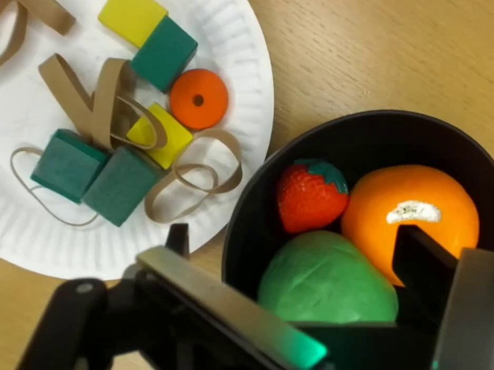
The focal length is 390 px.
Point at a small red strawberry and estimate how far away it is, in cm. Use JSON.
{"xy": [310, 199], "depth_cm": 22.2}
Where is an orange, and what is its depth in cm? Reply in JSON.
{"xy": [439, 197], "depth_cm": 20.8}
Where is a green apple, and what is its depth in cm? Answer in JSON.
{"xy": [327, 281], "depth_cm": 19.8}
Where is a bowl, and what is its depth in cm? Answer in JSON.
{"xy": [388, 124], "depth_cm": 21.0}
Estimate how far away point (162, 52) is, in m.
0.22
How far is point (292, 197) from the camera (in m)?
0.23
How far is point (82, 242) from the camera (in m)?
0.26
